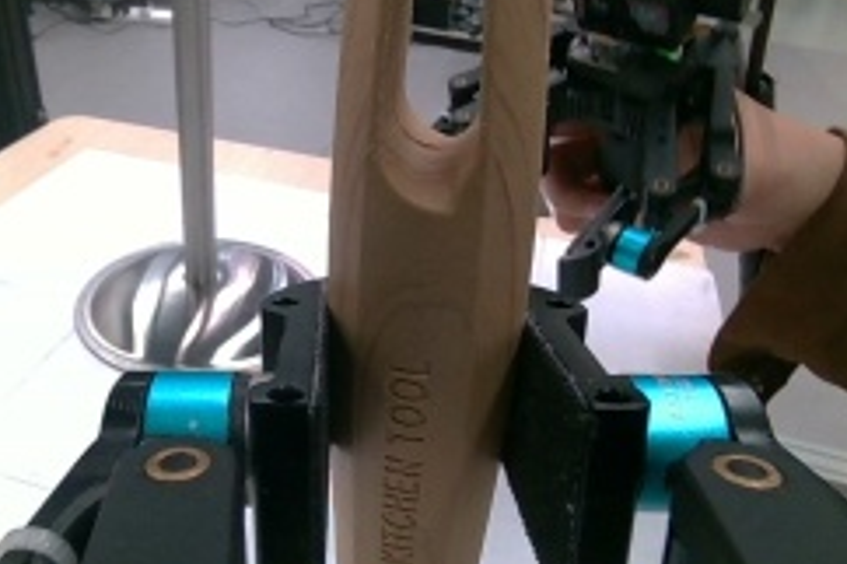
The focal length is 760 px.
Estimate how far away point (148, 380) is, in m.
0.09
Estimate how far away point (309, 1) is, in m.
3.46
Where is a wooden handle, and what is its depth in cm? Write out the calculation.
Position in the image: (432, 194)
Edge pixels: (330, 269), (526, 282)
Size in the image = √((526 - 330)² + (282 - 269)²) = 196 px
Real size ≈ 2.3 cm
Depth = focal length · real size / size in the image = 760 · 2.3 / 196 = 8.9 cm
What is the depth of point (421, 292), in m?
0.09
